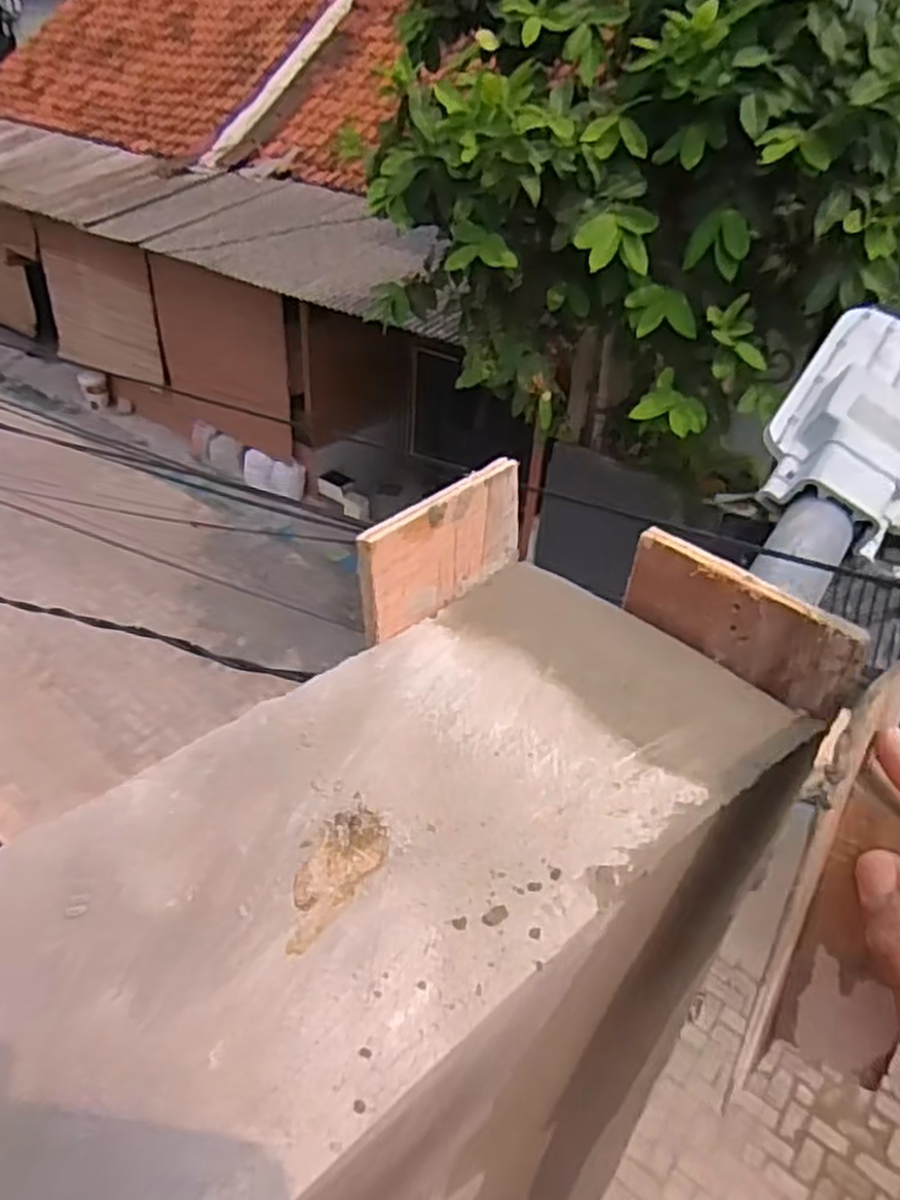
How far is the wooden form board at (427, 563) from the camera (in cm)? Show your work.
Edge pixels: (516, 462), (367, 644)
Physical span ≈ 10.4 cm
Apparent span = √((516 - 367)² + (644 - 462)²) = 235 px
Focal length ≈ 810 px
Depth = focal length × physical span / apparent span = 810 × 10.4 / 235 = 35.8 cm
